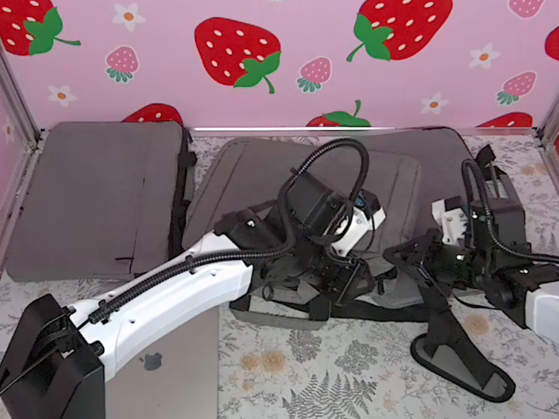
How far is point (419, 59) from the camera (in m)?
1.126
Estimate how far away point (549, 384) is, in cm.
88.1
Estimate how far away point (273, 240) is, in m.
0.584
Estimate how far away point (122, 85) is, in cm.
118.5
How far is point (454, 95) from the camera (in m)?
1.206
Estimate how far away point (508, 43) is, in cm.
110.3
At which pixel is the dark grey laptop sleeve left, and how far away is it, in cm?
(94, 183), 112.4 cm
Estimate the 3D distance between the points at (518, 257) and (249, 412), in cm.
46.7
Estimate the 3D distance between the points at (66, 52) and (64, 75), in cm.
5.5
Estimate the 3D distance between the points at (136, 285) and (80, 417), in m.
0.119
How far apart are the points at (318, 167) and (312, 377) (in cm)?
41.8
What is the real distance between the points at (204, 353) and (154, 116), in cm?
57.6
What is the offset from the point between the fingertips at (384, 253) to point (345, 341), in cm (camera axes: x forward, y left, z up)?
5.0, 5.5, -15.7
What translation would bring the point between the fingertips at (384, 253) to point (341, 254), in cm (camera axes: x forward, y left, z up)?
-17.0, 9.4, 1.9
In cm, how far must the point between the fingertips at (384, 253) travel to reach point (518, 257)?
22.2
